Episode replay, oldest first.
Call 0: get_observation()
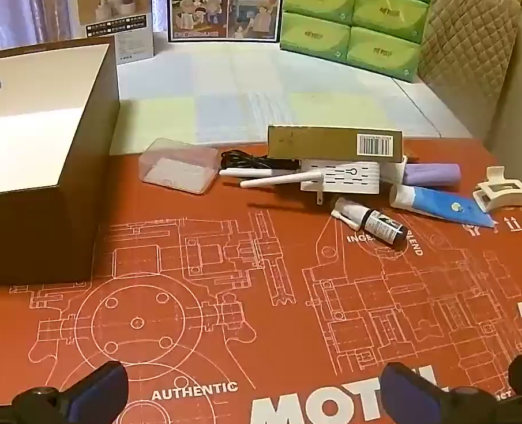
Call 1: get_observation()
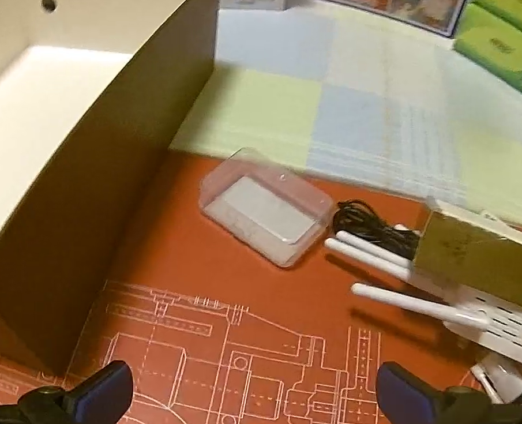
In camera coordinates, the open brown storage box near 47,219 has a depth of 184mm.
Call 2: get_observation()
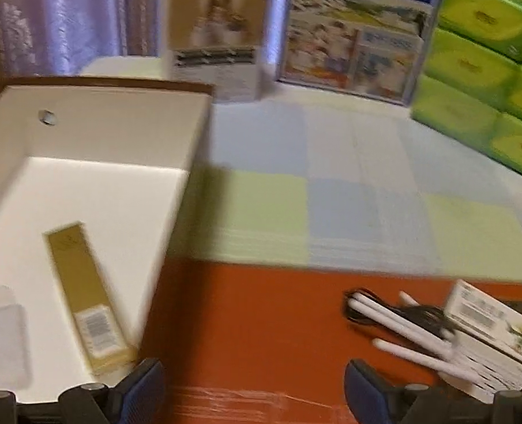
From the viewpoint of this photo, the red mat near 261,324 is 366mm away.
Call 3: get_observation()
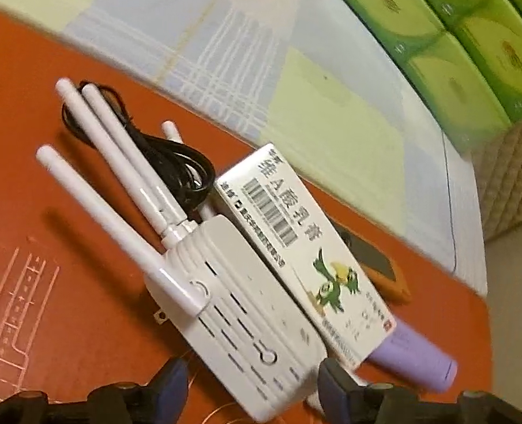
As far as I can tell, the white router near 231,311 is 162mm from the camera.
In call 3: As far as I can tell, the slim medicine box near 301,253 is 219mm from the camera.
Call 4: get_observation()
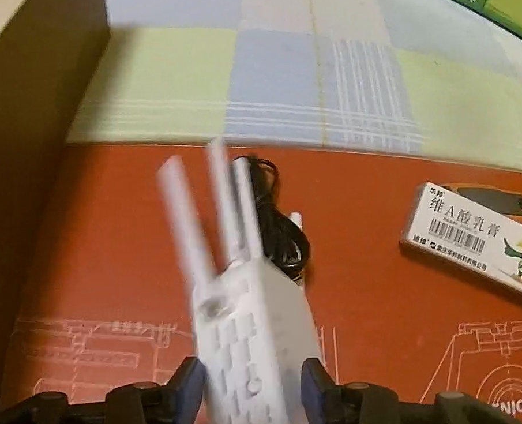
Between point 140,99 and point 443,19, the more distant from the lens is point 443,19.
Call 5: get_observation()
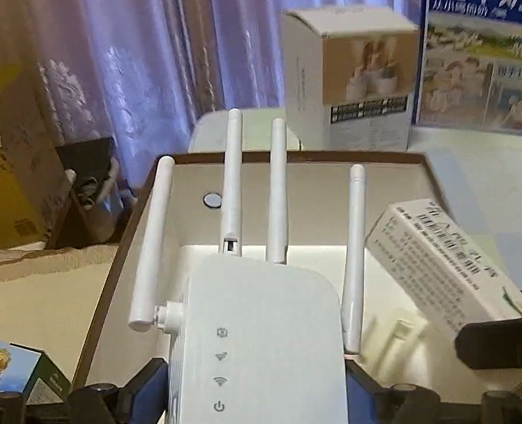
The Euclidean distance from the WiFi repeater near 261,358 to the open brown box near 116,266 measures 202mm.
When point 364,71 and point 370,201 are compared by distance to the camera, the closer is point 370,201.
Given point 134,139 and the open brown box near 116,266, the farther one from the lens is point 134,139.
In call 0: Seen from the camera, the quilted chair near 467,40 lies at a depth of 939mm.
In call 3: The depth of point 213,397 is 194mm.
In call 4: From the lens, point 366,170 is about 296mm away.
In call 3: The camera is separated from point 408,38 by 457mm.
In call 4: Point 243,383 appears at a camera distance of 134mm.
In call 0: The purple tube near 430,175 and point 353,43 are 357mm apart.
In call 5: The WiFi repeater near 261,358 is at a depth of 121mm.
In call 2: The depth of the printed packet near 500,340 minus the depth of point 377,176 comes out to -201mm.
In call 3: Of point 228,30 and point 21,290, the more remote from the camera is point 228,30.
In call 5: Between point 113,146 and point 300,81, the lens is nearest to point 300,81.
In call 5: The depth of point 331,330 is 134mm.
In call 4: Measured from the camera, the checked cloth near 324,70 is 350mm away.
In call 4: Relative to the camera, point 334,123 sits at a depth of 318mm.
